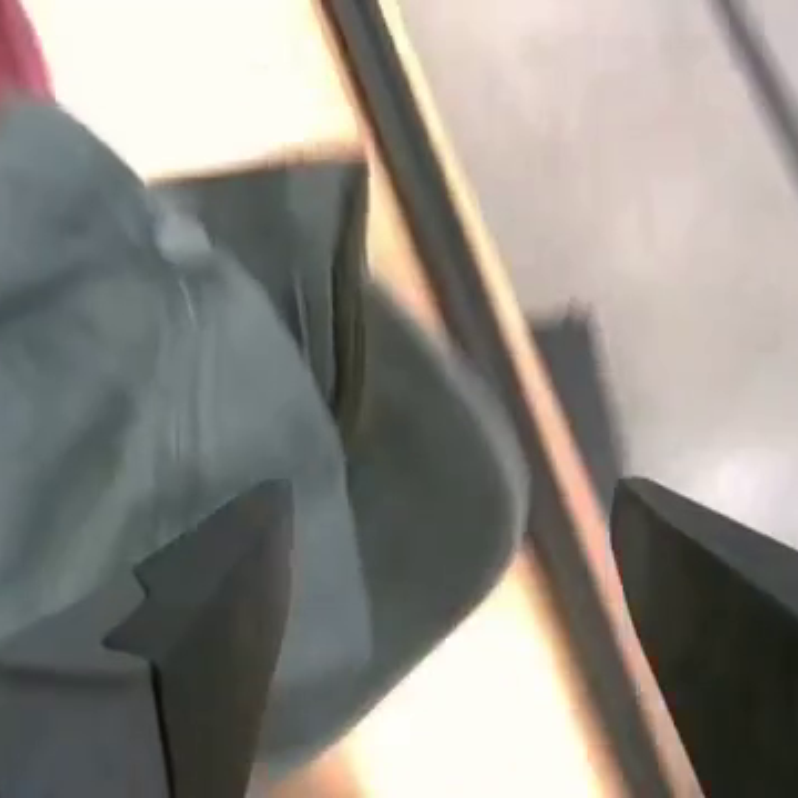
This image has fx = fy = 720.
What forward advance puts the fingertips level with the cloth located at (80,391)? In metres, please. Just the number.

0.127

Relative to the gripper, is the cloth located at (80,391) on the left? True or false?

True.

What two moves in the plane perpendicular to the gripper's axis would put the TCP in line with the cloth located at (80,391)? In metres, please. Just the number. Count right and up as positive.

[-0.108, -0.024]

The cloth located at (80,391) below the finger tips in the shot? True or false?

False.

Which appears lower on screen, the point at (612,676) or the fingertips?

The point at (612,676).

